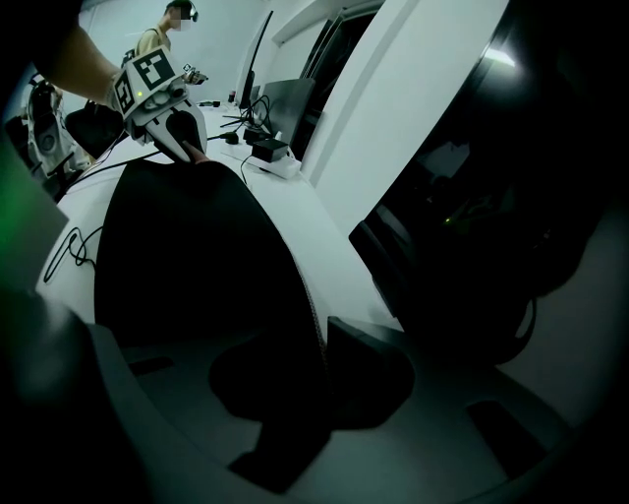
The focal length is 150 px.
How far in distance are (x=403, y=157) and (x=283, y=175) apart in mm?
271

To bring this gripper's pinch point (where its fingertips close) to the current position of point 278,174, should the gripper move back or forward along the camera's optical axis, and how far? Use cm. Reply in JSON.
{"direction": "forward", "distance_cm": 23.2}

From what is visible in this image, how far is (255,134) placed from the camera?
12.64 inches

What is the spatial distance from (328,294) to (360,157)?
33.4cm

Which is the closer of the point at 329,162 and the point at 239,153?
the point at 239,153

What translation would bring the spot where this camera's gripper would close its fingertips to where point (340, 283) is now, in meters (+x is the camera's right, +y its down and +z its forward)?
(0.047, 0.000, 0.105)

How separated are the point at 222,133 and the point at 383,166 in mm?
575

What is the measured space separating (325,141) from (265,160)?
0.221m

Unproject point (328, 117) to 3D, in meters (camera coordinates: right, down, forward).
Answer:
(0.047, -0.389, 0.362)

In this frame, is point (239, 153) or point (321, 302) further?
point (239, 153)

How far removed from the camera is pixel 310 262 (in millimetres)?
214

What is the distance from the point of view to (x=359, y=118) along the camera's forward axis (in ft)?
1.003

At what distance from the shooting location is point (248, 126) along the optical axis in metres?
0.573

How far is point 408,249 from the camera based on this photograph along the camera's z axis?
0.234ft

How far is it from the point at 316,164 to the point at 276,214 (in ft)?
0.959

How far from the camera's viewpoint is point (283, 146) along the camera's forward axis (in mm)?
306

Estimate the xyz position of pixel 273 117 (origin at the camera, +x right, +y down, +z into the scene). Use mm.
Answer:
(-170, -557, 507)

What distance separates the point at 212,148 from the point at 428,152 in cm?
49.7

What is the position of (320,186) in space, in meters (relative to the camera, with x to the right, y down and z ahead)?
(0.026, -0.203, 0.477)

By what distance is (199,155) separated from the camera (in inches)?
7.13

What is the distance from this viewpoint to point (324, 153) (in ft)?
1.359

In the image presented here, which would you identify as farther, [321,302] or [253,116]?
[253,116]

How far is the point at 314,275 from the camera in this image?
20.2cm

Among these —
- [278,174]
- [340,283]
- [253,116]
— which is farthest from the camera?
[253,116]

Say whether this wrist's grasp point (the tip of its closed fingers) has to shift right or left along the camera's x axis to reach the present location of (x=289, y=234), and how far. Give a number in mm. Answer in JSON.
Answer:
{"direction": "left", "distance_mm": 31}

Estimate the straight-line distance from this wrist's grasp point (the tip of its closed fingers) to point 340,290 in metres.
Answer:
0.106

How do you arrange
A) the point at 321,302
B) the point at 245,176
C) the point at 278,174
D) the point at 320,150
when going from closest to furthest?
the point at 321,302 → the point at 245,176 → the point at 278,174 → the point at 320,150
